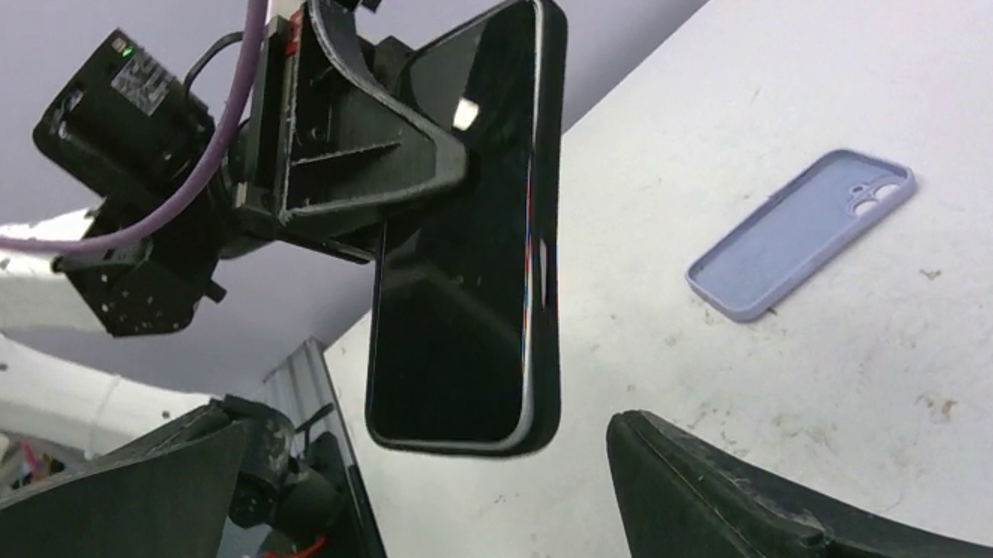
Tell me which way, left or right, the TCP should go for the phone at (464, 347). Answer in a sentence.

To reach the phone at (464, 347), the hand has to go right.

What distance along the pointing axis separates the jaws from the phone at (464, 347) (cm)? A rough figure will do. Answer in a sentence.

The forward distance from the fingertips along the gripper's pointing direction to the phone at (464, 347) is 5cm.

